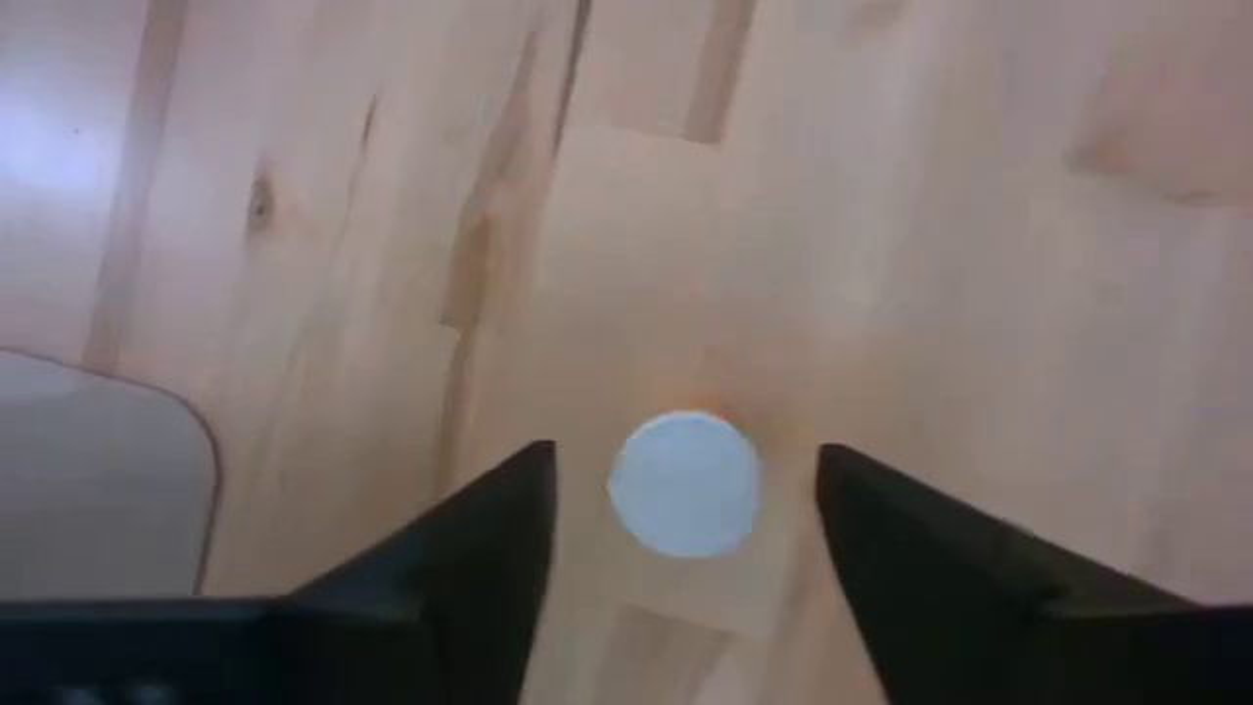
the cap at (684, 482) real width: 2.8cm
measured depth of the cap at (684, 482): 11.5cm
